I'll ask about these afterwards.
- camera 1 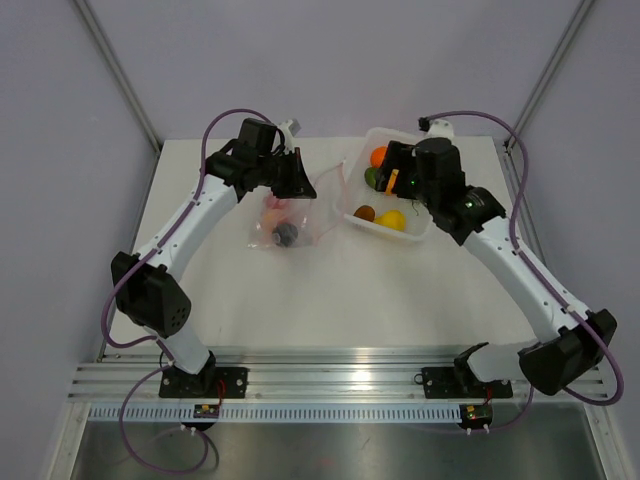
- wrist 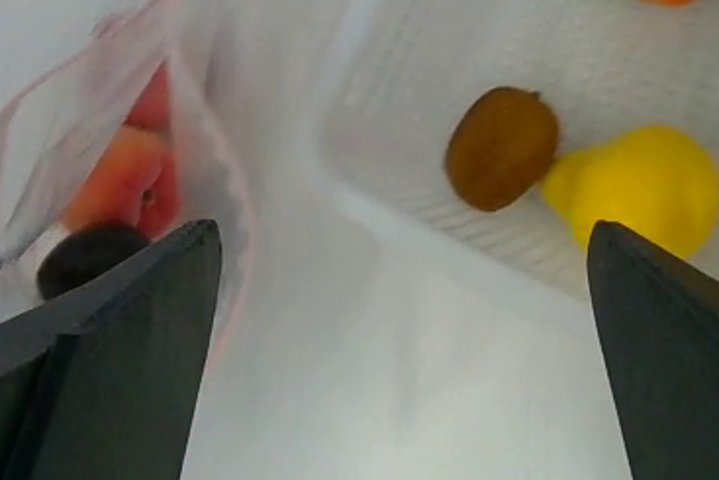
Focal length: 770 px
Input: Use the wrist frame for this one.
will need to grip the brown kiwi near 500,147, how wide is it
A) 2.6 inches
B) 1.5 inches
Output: A
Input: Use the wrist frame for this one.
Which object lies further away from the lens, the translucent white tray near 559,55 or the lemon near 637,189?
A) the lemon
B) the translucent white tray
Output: B
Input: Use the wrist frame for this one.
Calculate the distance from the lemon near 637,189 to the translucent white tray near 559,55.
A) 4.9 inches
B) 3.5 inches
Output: A
